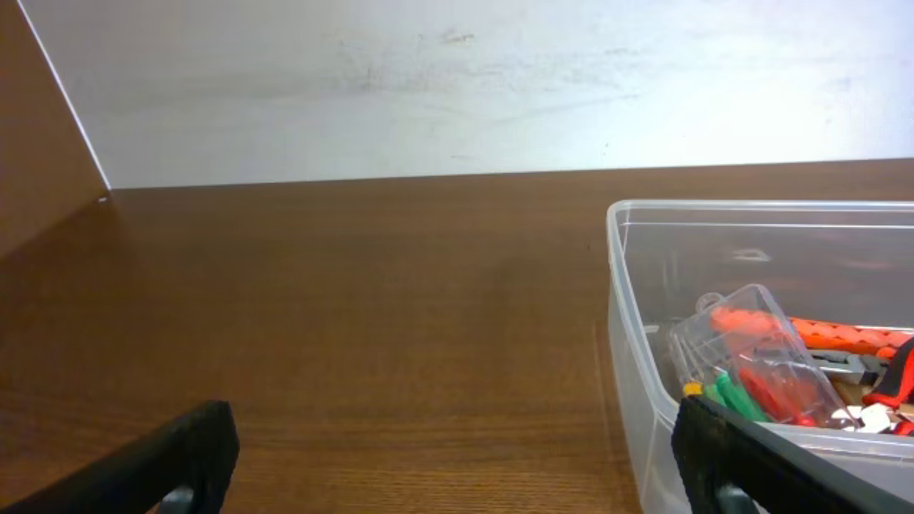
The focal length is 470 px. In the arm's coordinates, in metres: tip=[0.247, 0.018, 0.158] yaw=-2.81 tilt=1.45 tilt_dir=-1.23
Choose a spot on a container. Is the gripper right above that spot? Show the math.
Container: pixel (823, 250)
Where the gripper would land: below the image
Offset right in the image ≈ 0.239 m
Offset up in the image ≈ 0.201 m
Image right, in the arm's axes = (cos(yaw), sin(yaw)) = (cos(-2.81), sin(-2.81)) = (-0.946, -0.326)
Image up, in the arm's axes = (-sin(yaw), cos(yaw)) = (0.326, -0.946)
Move = offset right × image right + offset up × image up = 0.239 × (-0.946, -0.326) + 0.201 × (0.326, -0.946) = (-0.161, -0.268) m
Target = tip + move = (0.247, 0.018) + (-0.161, -0.268) = (0.086, -0.250) m
Distance to move = √((-0.161)² + (-0.268)²) = 0.313 m
Lined up (within 0.02 m)? 0.313 ≥ 0.02, so no
